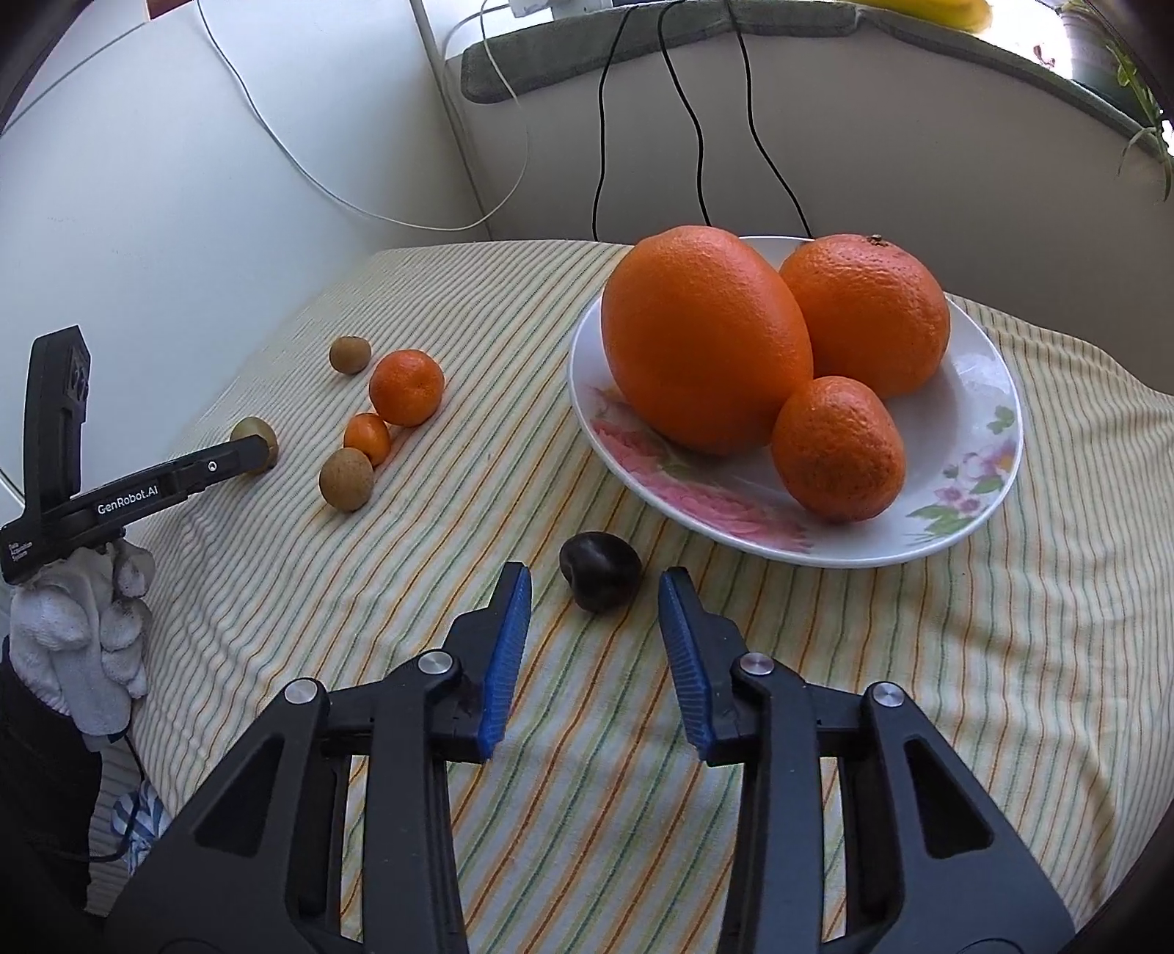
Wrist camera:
Does the width of the small dark plum fall short of 0.9 cm?
no
Against the small dark plum, is the white flowered plate at <960, 425> positioned right or left in this shot?
right
